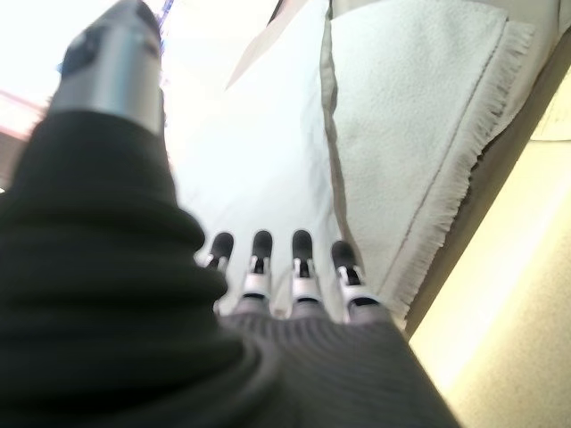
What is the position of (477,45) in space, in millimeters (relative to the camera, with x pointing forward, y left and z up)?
(495, -415, 331)

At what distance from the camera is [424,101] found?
1.724 feet

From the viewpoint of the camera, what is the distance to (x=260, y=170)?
2.293 ft

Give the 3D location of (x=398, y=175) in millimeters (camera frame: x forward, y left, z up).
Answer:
(528, -273, 86)

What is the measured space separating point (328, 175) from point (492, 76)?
348 millimetres

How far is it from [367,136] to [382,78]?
131 millimetres

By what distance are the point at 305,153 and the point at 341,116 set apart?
12.3 centimetres

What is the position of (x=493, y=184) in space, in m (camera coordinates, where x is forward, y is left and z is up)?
(0.545, -0.484, 0.071)

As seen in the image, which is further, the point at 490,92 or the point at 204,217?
the point at 204,217

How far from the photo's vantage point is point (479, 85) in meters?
0.49

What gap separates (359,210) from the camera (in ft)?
1.80

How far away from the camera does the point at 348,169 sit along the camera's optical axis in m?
0.57

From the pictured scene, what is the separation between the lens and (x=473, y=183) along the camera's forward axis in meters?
0.52

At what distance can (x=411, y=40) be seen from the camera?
542 millimetres

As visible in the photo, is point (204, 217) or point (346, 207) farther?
point (204, 217)

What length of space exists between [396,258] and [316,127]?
32.1 cm

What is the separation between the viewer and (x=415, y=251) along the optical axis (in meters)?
0.52

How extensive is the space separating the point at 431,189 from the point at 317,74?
374mm

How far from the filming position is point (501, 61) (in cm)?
48.1

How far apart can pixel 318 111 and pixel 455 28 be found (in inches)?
11.86
